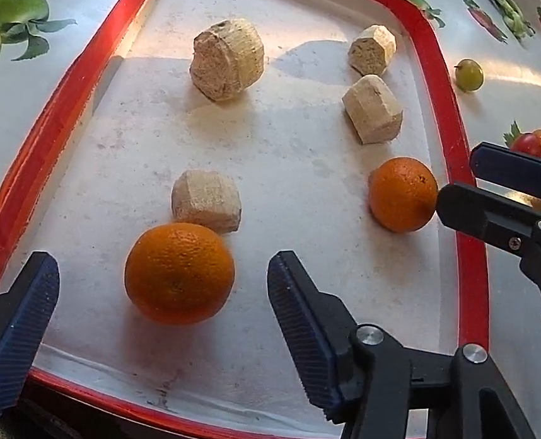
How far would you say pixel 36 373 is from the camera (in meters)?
0.088

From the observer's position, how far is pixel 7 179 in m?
0.104

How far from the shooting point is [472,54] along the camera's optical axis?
340 millimetres

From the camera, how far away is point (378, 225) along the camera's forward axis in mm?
193

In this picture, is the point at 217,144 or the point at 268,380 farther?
the point at 217,144

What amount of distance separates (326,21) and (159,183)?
0.186 meters

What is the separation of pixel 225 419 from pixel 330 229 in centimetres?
9.5

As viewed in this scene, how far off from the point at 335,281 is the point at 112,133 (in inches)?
4.70

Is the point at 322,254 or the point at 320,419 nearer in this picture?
the point at 320,419

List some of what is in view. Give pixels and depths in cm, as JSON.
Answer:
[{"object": "red-rimmed tray", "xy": [81, 97], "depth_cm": 14.2}]

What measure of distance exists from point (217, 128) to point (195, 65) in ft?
0.109

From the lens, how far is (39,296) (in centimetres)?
8.9

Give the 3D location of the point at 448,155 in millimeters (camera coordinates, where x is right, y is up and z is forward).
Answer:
(112, 34, 220)

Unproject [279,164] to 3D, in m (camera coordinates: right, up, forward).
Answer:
(0.005, 0.026, 0.185)

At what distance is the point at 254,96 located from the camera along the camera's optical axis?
19.8 centimetres

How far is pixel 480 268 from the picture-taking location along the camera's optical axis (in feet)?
0.577

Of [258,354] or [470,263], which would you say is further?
[470,263]

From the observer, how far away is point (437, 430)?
0.075 meters
